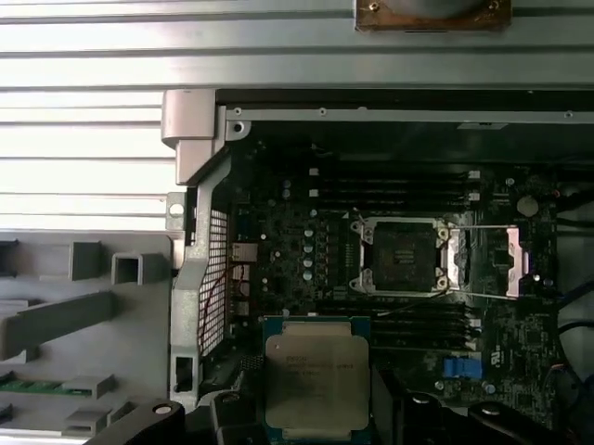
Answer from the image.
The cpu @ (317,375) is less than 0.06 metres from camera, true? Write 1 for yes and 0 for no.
0

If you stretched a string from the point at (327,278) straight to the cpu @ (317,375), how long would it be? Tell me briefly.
About 0.202 metres, straight-line.

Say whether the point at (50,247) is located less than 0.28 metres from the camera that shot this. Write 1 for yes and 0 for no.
0

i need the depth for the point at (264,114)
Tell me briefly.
0.216 metres or so.

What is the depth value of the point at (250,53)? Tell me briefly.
0.394 metres from the camera.

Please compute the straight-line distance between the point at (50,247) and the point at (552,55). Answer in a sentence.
It comes to 0.564 metres.

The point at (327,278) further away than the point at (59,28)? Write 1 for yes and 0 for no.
0

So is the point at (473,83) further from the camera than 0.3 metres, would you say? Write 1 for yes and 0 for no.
1

